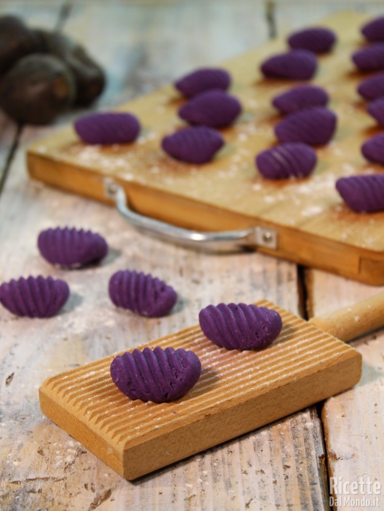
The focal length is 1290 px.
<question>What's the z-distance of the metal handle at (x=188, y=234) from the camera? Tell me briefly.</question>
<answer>The camera sees the metal handle at (x=188, y=234) at a depth of 60.2 cm.</answer>
